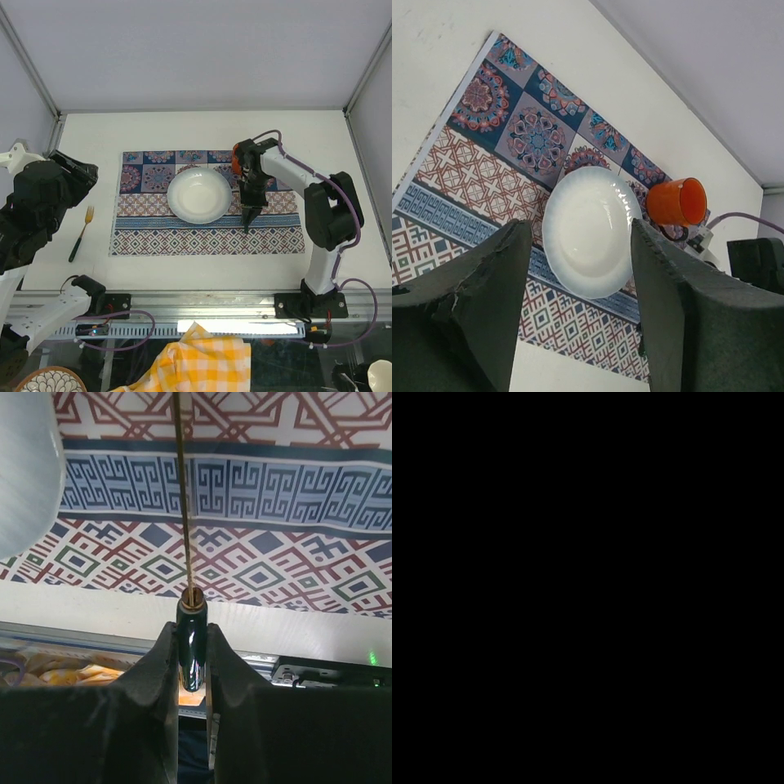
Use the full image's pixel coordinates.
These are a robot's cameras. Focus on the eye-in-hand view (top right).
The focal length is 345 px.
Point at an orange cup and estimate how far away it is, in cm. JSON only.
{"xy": [678, 202], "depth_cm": 62.0}
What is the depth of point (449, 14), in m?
0.482
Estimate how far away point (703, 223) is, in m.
0.798
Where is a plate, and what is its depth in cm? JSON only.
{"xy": [592, 230], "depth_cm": 58.1}
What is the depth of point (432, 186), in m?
0.442
